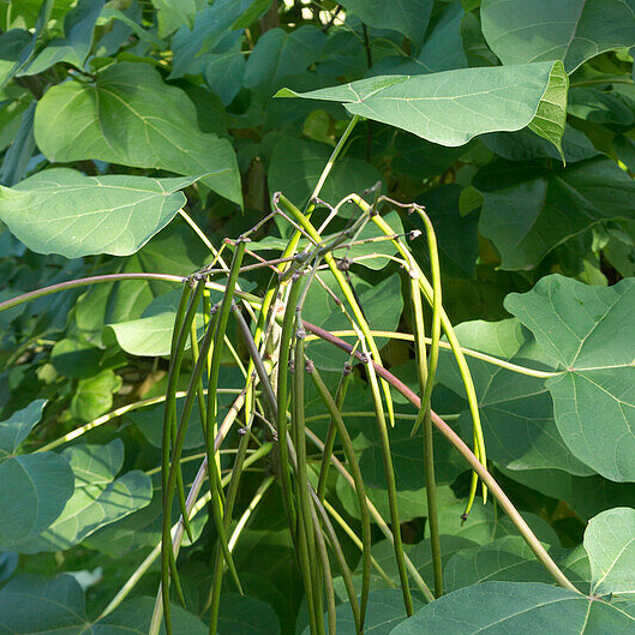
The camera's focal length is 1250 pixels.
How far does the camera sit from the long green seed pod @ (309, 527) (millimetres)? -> It's about 719 mm away.
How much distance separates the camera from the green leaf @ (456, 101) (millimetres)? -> Estimated at 779 mm.
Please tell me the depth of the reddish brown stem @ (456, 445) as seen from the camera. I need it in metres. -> Estimated at 0.810 m.
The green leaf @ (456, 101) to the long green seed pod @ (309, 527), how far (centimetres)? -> ~28.2 cm
